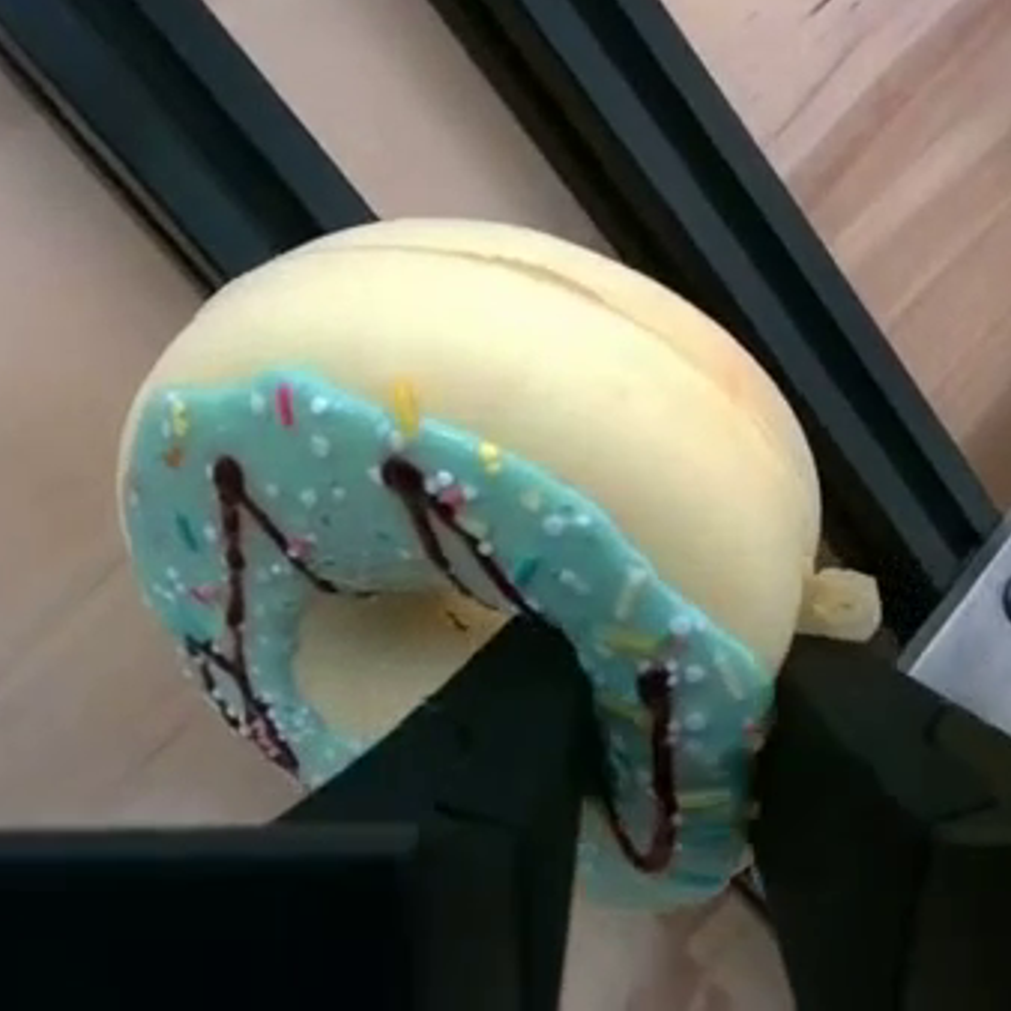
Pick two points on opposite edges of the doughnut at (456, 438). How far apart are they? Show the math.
Actual span ≈ 6.4 cm
Opposite edges: (159, 359), (769, 690)
Span in pixels = sqrt((769 - 159)^2 + (690 - 359)^2) = 694 px
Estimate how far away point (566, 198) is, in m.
0.161
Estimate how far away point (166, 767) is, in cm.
13.3
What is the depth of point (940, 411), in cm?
19.3
